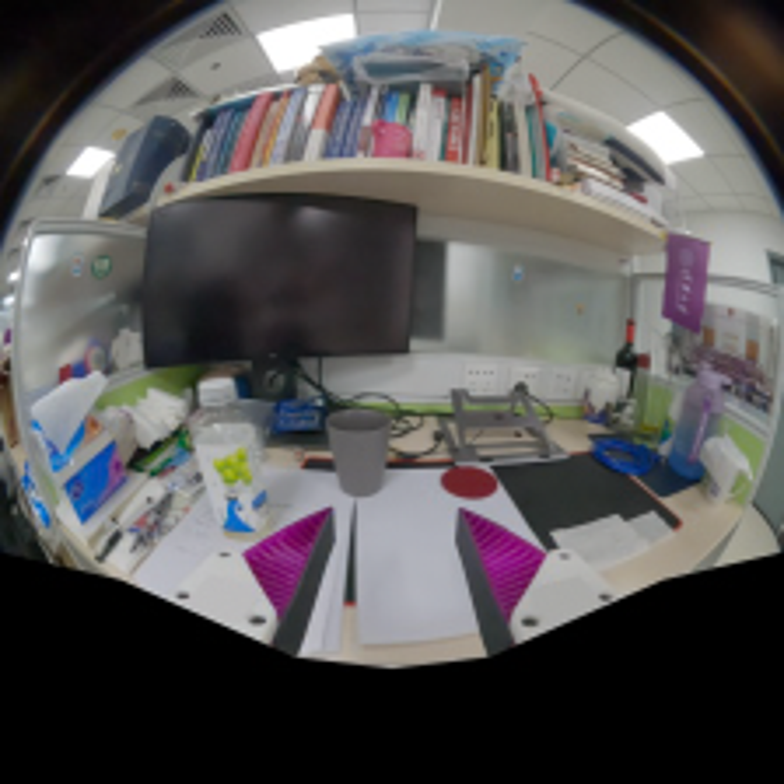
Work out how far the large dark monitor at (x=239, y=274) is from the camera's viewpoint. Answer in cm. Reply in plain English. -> The range from the camera to the large dark monitor at (x=239, y=274) is 47.4 cm.
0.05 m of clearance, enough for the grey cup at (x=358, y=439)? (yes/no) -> no
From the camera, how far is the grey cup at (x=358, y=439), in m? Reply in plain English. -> Looking through the camera, the grey cup at (x=358, y=439) is about 0.357 m away.
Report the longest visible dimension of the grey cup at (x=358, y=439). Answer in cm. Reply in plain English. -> Measured along its longest side, the grey cup at (x=358, y=439) is about 11.9 cm.
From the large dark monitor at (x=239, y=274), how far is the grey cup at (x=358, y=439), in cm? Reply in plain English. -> Straight-line distance, the large dark monitor at (x=239, y=274) to the grey cup at (x=358, y=439): 37.6 cm.
